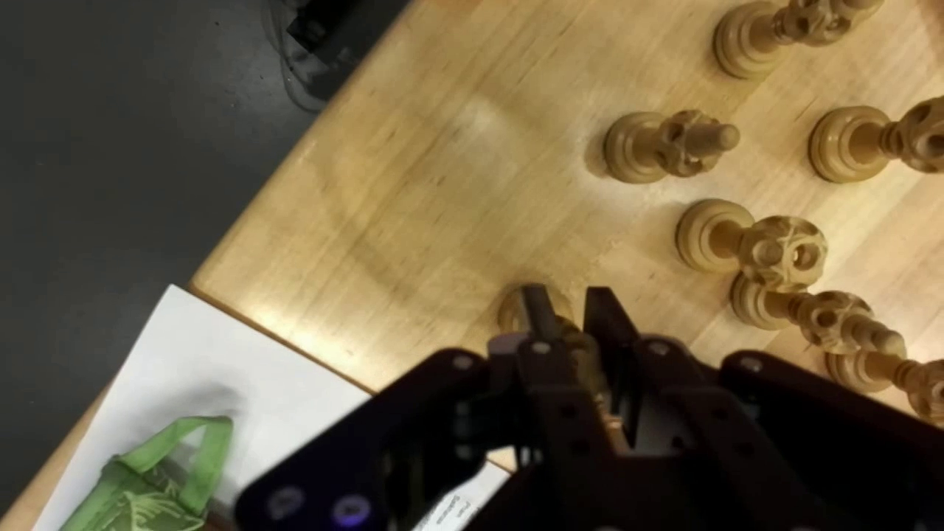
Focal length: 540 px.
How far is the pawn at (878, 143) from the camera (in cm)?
20.9
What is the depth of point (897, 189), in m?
0.223
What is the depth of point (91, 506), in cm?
19.6
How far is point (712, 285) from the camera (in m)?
0.227
